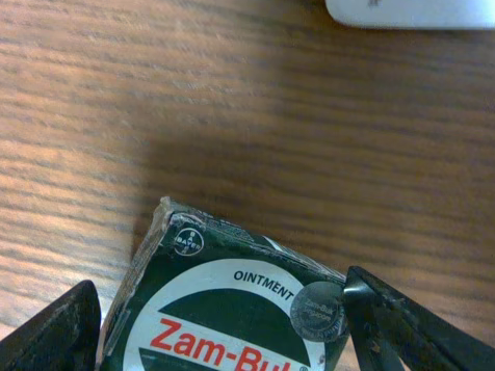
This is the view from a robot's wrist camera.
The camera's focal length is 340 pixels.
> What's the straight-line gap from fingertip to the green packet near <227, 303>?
1.4 centimeters.
